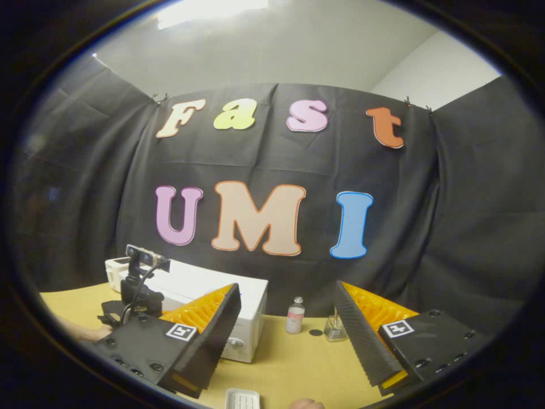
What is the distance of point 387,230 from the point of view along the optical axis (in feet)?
2.095

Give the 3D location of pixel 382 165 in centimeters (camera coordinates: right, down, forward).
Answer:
(47.3, -19.5, 66.2)

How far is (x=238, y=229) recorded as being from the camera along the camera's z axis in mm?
702

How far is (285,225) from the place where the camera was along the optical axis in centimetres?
68.4

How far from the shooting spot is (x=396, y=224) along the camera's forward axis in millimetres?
627

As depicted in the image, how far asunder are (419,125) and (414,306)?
3.407 feet

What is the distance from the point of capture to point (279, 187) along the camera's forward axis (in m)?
0.702

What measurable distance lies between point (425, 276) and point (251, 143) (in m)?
1.046

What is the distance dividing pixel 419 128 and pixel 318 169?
2.074ft

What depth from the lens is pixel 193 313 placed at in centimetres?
8.7

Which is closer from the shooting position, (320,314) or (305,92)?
(320,314)

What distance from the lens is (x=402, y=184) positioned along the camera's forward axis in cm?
64.0

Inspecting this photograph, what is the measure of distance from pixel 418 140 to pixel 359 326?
0.964 meters

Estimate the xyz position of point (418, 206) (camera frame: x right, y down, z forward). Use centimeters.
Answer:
(64.0, 0.5, 60.6)

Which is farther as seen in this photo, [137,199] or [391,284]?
[137,199]

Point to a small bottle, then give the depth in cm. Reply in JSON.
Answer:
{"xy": [295, 316], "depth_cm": 53.2}

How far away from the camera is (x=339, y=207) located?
0.674 metres

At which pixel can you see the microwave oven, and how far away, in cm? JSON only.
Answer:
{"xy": [248, 318], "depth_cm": 32.2}

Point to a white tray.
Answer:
[243,399]

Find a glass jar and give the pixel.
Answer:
(335, 328)
